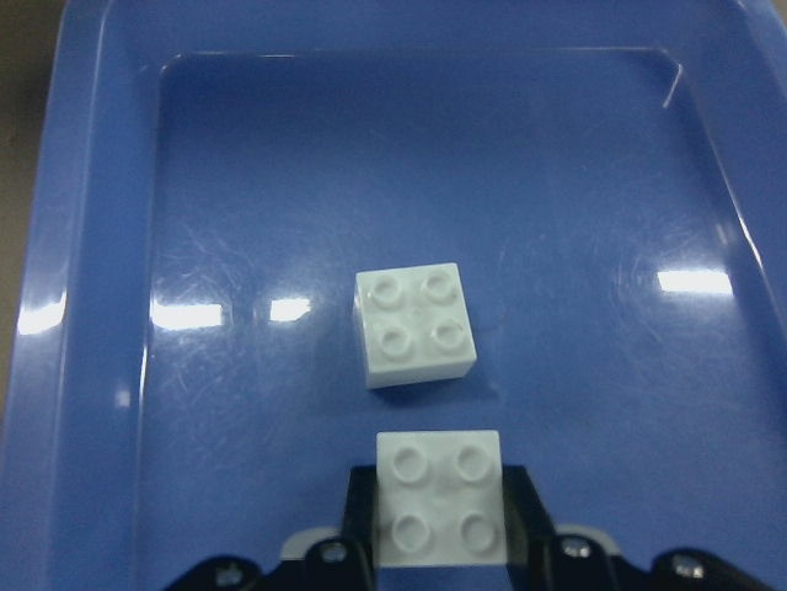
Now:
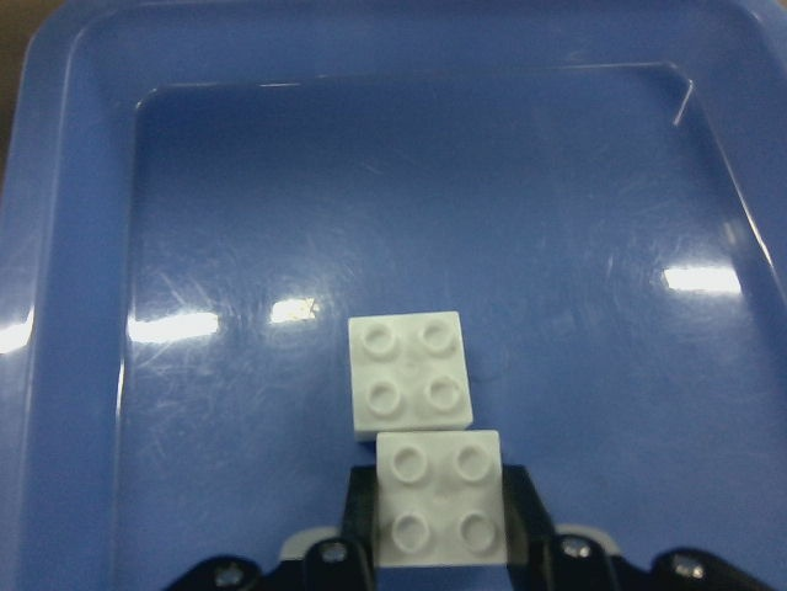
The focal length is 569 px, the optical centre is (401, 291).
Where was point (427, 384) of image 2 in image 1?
[433, 328]
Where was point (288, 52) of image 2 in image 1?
[304, 24]
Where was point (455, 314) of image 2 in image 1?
[455, 266]
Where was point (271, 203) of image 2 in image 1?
[286, 165]
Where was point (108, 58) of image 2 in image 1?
[136, 23]
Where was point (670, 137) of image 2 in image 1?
[659, 117]
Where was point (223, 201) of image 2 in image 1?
[241, 161]
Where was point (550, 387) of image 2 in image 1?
[541, 339]
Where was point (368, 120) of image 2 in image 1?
[378, 91]
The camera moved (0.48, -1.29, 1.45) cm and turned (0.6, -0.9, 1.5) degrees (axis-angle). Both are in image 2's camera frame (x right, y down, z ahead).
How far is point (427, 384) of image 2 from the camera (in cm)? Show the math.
In image 1: (433, 328)
Lens distortion: small
Corrected for the turn = (433, 328) rotated by (-0.6, 0.9, -1.5) degrees = (443, 333)
Parallax in y = 333 - 384 = -51 px
Pixels from centre = 333 - 291 = 42 px
Depth = (focal length * move down - pixels from centre * move ahead) / parallax = (569 * (-1.29) - 42 * 1.45) / (-51) = (-734.01 - 60.9) / (-51) = -794.91 / (-51) = 15.6 cm
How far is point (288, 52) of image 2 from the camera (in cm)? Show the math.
In image 1: (304, 24)
Lens distortion: small
Corrected for the turn = (304, 24) rotated by (-0.6, 0.9, -1.5) degrees = (307, 34)
Parallax in x = 307 - 288 = 19 px
Pixels from centre = 307 - 401 = -94 px
Depth = (focal length * move right - pixels from centre * move ahead) / parallax = (569 * 0.48 - (-94) * 1.45) / 19 = (273.12 - (-136.3)) / 19 = 409.42 / 19 = 21.5 cm
